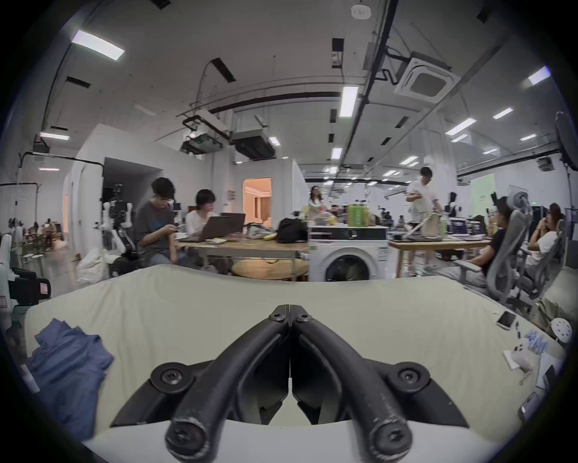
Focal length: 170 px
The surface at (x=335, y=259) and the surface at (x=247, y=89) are 5.05 m apart.
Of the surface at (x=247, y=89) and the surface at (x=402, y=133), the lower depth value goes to the surface at (x=247, y=89).
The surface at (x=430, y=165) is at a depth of 4.54 m.
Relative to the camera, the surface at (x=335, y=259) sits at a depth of 1.19 m.
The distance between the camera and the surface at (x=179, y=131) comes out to 4.58 m.
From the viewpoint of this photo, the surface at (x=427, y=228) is 1.06 m away.
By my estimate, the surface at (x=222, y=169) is 5.71 m from the camera.
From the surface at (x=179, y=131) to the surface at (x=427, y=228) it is 7.03 m.
